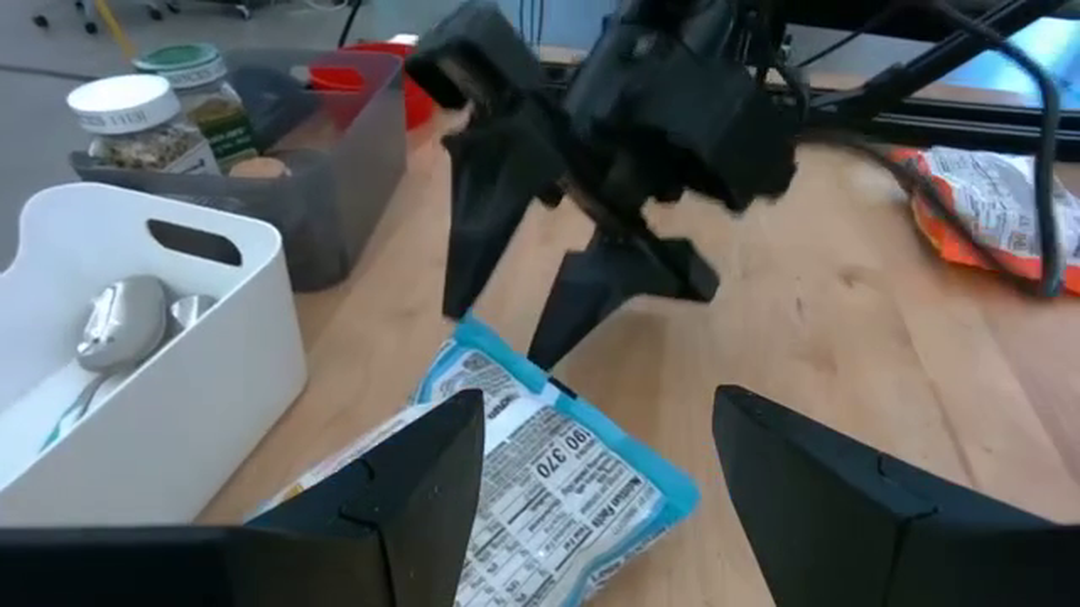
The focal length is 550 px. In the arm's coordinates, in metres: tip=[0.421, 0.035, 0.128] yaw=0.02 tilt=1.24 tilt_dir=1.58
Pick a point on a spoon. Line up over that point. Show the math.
Spoon: at (117, 321)
Where the gripper would land: below the picture
Error right in the picture ≈ -0.220 m
Error up in the picture ≈ 0.131 m
Picture right, in the arm's axes = (cos(yaw), sin(yaw)) = (cos(0.02), sin(0.02)) = (1.000, 0.020)
Picture up, in the arm's axes = (-sin(yaw), cos(yaw)) = (-0.020, 1.000)
Move = error right × picture right + error up × picture up = -0.220 × (1.000, 0.020) + 0.131 × (-0.020, 1.000) = (-0.223, 0.127) m
Goal = tip + move = (0.421, 0.035) + (-0.223, 0.127) = (0.198, 0.162) m
Distance to move = √((-0.223)² + 0.127²) = 0.257 m
Lined up to begin with (within 0.02 m)? 0.257 ≥ 0.02, so no
